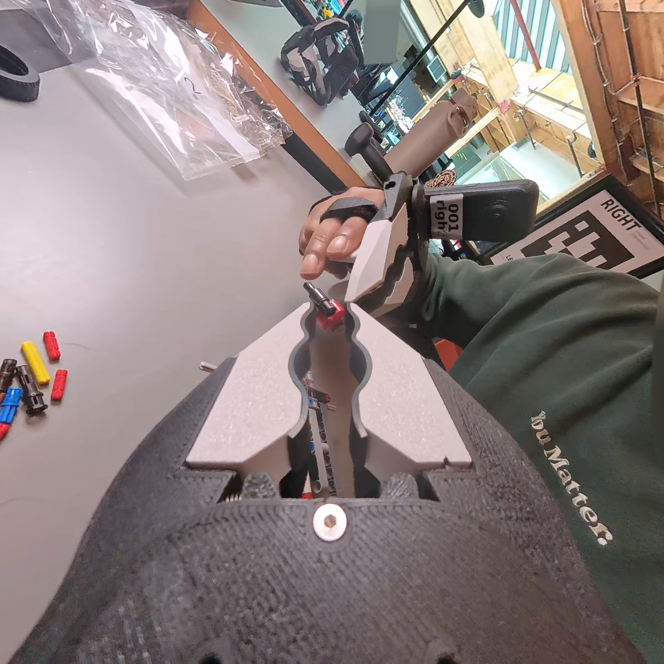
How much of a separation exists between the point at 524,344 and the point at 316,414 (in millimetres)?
285

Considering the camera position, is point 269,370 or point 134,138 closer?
point 269,370

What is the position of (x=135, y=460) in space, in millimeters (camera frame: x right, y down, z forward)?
(-45, 29, 64)

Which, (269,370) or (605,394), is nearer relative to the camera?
(269,370)

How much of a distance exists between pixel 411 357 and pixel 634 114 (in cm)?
662.6

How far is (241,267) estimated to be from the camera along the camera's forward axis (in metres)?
0.288

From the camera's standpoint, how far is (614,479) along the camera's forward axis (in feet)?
0.797

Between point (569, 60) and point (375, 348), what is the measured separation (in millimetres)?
6398

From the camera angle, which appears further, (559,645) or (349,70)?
(349,70)

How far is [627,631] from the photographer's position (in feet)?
0.666

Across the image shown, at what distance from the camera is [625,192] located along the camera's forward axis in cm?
61.3

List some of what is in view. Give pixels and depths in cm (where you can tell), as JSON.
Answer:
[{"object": "grey table", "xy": [143, 279], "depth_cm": 20.6}, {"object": "black pin", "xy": [318, 297]}]

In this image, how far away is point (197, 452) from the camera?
66 mm

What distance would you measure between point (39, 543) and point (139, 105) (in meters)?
0.350

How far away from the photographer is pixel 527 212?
8.17 inches

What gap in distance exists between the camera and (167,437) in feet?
0.225

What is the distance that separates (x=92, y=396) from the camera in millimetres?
153

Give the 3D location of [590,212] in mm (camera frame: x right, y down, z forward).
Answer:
(601, -278, 649)
